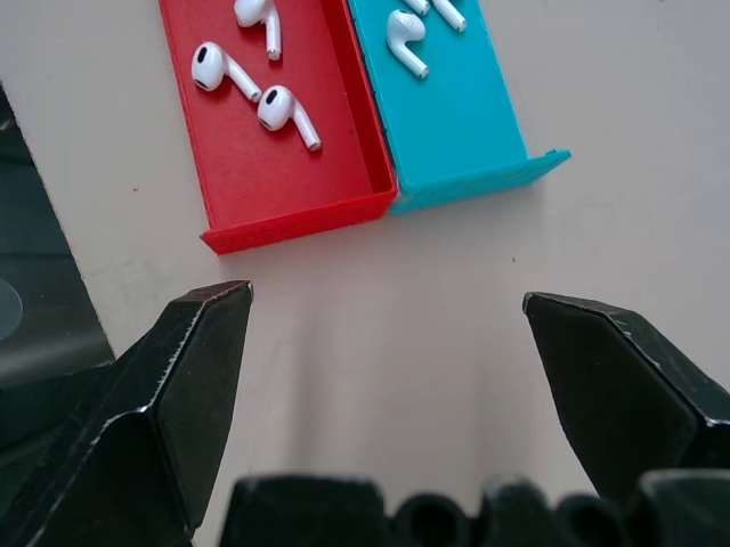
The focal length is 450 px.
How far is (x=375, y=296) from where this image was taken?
0.188m

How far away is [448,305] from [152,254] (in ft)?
0.401

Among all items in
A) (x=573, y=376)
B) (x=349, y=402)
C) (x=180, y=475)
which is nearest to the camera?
(x=180, y=475)

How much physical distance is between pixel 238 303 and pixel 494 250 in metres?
0.135

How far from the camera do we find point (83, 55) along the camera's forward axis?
0.190m

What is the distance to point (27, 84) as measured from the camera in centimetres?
18.5

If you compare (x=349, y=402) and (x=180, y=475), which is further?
(x=349, y=402)

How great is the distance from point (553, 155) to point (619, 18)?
0.112 meters

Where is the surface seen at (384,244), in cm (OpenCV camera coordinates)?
(1.1, -1.2, 19.2)

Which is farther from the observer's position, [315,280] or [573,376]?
[315,280]

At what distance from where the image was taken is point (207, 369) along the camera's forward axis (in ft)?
0.235

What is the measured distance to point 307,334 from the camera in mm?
182

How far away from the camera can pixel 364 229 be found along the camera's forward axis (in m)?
0.192

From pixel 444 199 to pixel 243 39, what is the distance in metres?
0.113

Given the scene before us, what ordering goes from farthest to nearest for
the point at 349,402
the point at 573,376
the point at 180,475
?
the point at 349,402 → the point at 573,376 → the point at 180,475

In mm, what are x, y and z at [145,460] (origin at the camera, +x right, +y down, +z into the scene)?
(-28, 25, 59)

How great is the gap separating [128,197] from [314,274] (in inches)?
3.20

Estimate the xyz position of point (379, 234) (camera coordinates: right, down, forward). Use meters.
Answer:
(0.008, -0.016, 0.193)

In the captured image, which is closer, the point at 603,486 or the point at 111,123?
the point at 603,486

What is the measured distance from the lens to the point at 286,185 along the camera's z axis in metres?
0.188

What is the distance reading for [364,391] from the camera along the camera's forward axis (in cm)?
18.1

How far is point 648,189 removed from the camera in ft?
0.692
